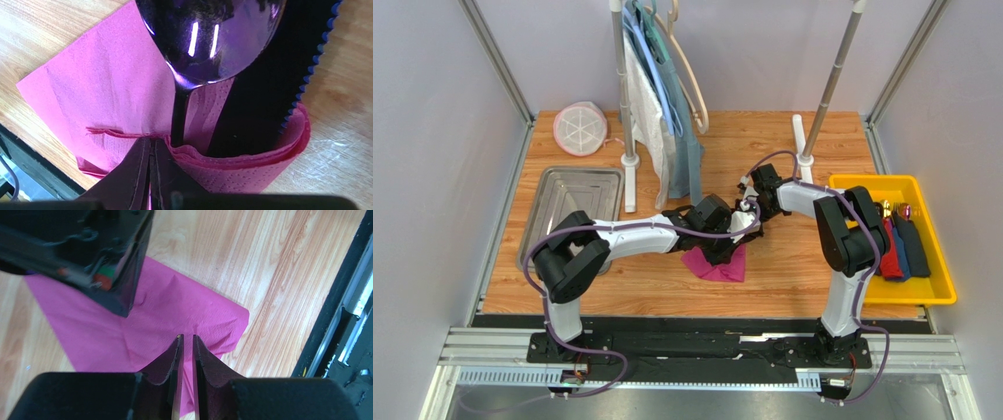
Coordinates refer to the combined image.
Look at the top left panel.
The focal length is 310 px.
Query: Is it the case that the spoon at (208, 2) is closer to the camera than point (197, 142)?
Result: Yes.
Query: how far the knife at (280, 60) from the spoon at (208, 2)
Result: 23 millimeters.
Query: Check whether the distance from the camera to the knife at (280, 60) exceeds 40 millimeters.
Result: Yes.
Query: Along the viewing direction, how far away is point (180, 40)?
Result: 84 millimeters.
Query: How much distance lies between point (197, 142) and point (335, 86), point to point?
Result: 55 millimeters.
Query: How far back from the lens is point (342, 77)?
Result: 76 millimeters.
